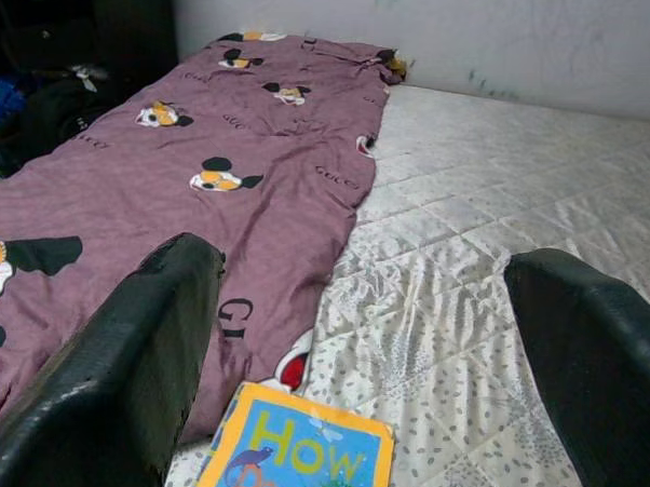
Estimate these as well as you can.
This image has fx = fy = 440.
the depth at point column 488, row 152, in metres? 1.003
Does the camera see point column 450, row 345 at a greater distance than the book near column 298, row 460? Yes.
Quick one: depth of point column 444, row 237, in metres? 0.724
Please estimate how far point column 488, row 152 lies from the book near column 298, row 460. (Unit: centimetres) 82.7
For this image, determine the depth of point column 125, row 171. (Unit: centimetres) 79.3
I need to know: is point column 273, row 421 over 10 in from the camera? Yes.
